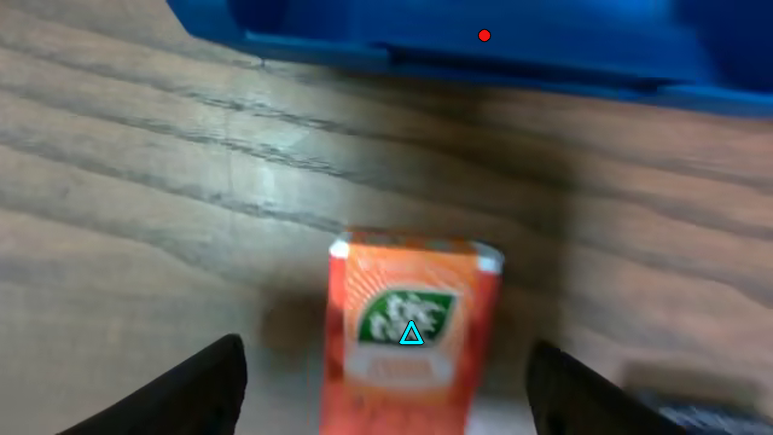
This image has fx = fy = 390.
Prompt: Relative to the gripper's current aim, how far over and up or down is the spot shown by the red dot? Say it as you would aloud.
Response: two centimetres to the right / seven centimetres up

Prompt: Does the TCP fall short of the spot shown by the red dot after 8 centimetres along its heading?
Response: no

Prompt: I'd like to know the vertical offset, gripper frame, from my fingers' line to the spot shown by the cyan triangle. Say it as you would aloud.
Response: one centimetre up

